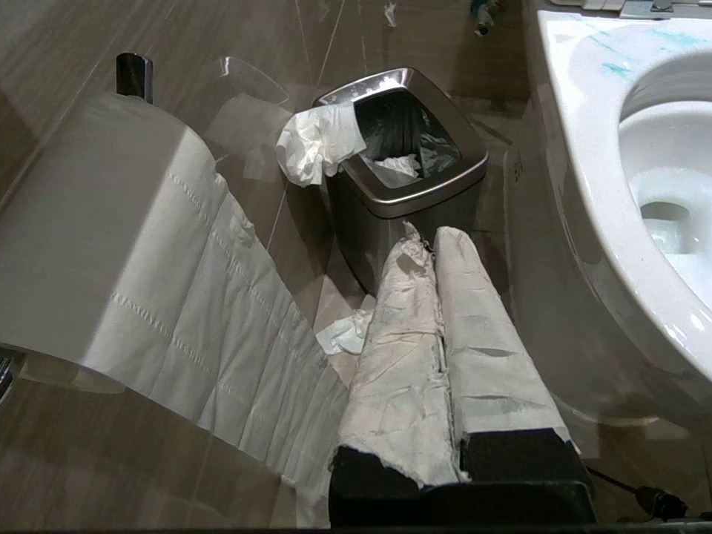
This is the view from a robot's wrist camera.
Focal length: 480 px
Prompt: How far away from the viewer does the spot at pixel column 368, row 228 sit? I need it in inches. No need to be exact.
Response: Estimated at 25 inches.

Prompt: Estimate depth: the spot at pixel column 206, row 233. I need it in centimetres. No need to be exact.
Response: Roughly 22 centimetres from the viewpoint.

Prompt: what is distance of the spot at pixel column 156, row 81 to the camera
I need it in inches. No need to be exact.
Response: It's about 13 inches away.

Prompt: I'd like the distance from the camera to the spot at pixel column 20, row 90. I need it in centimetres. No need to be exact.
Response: Depth: 23 centimetres.

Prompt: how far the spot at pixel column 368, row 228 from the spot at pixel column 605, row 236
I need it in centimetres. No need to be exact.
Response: Somewhere around 32 centimetres.

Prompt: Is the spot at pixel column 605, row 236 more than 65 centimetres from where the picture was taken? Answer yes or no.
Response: no

